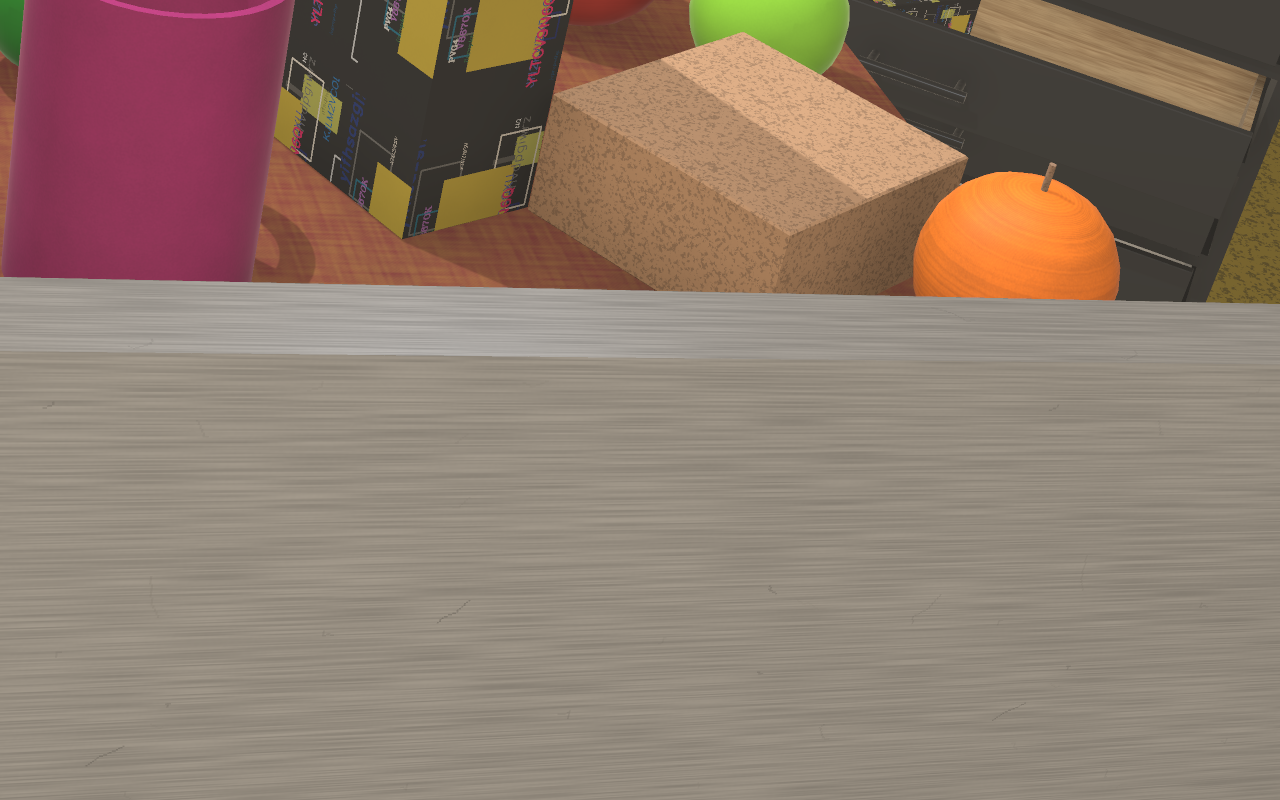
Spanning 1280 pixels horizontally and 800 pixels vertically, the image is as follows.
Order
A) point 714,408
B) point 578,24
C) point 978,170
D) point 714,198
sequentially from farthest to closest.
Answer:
point 978,170, point 578,24, point 714,198, point 714,408

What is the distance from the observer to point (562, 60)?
1004 millimetres

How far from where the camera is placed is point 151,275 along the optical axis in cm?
75.8

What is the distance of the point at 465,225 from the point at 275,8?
6.35 inches

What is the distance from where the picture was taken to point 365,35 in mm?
844

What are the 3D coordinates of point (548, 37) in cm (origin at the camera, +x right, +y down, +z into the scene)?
(-3.2, -12.5, 85.2)

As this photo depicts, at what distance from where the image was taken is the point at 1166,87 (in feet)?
8.094

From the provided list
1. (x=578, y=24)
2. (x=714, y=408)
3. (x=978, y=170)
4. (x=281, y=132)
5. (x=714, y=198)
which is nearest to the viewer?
(x=714, y=408)

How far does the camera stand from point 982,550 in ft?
1.456

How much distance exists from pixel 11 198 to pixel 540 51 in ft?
0.628

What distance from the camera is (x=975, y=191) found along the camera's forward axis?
85.0 centimetres

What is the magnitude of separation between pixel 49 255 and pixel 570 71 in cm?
29.7

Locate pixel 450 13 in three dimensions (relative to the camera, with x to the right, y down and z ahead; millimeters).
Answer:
(-62, -127, 812)

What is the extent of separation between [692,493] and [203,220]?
376 mm

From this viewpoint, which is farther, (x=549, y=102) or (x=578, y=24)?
(x=578, y=24)

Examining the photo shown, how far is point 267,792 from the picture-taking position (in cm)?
42.5

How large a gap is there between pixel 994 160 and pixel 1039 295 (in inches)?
66.35

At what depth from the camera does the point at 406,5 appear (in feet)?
2.702

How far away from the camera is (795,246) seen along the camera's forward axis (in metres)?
0.827

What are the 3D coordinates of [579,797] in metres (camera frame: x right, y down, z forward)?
(-0.011, 0.073, 0.450)

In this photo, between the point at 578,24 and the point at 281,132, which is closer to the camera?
the point at 281,132

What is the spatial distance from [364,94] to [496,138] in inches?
1.90
